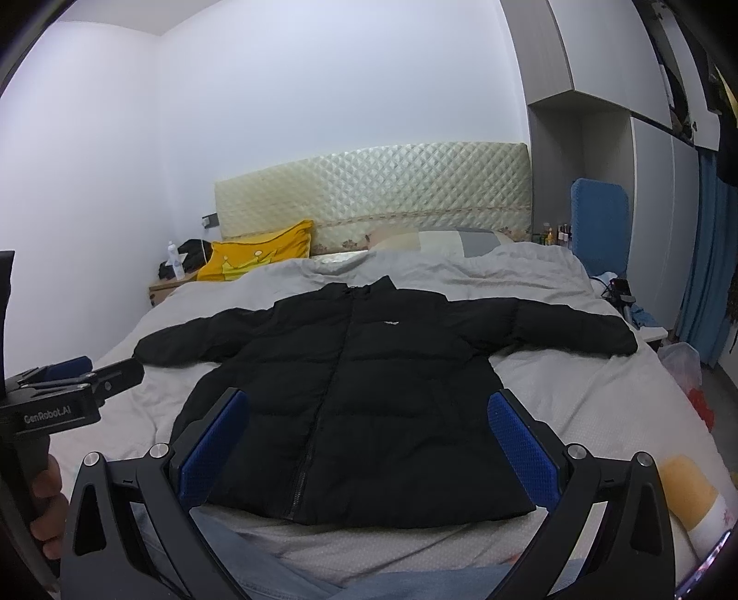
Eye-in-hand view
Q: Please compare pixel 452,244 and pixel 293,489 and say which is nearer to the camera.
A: Pixel 293,489.
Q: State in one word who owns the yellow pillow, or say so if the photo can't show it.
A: Unknown
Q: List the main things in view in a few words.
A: Jacket, bed, headboard, pillows, cabinets, blue curtain, gripper
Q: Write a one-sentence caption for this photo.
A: A black puffer jacket lies spread out on a bed, seen from behind a gripper with blue pads.
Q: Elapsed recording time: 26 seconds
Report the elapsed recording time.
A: 26 seconds
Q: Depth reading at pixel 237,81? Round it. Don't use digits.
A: Forty-four inches.
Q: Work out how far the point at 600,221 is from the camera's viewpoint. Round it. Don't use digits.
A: Thirty-two inches.
